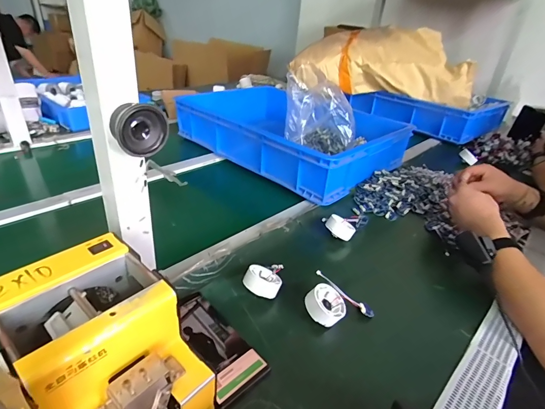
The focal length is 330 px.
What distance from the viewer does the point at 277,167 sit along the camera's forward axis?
790 millimetres

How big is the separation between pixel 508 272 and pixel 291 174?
0.45m

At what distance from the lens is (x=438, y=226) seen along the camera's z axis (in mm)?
708

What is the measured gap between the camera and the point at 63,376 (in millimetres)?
245

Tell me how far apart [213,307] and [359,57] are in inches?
42.56

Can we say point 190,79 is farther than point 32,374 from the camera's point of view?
Yes

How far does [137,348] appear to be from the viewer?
306 millimetres

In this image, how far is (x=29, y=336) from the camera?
11.67 inches

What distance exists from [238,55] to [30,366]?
229.8cm

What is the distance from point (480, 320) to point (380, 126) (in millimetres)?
661

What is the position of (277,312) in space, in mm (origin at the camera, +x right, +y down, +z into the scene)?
(7, 159, 483)

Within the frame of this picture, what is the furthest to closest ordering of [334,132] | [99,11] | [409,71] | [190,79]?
[190,79] → [409,71] → [334,132] → [99,11]

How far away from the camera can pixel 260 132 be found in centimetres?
80.0

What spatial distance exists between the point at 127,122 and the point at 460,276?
57.5 centimetres

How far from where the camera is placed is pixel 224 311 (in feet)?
1.56

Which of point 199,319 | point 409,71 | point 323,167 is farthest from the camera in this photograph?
point 409,71

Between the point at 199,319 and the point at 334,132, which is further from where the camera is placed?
the point at 334,132

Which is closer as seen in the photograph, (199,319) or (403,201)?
(199,319)

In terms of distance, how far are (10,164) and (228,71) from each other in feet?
5.43

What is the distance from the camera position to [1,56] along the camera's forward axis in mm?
764

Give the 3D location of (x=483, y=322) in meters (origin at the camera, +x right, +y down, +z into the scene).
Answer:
(0.313, 0.176, 0.488)

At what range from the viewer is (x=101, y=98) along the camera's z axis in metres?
0.32

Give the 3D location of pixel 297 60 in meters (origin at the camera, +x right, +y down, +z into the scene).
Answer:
(0.095, -0.554, 1.267)
